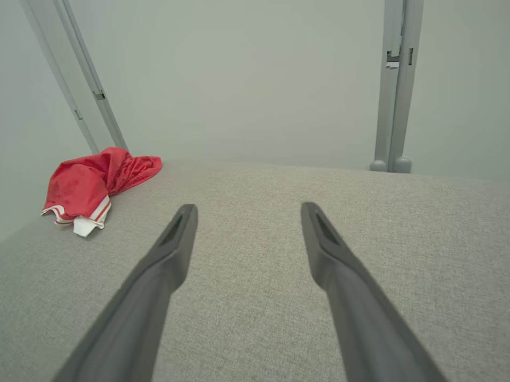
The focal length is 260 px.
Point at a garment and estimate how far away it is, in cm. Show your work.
Pixel: (92, 176)
Opposite edges: (55, 223), (126, 150)
Apparent size = √((126 - 55)² + (223 - 150)²) = 102 px
Real size ≈ 18.3 cm
Depth = focal length × real size / apparent size = 260 × 18.3 / 102 = 46.6 cm
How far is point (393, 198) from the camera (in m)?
0.330
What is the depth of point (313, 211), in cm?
9.8
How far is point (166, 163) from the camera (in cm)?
58.6
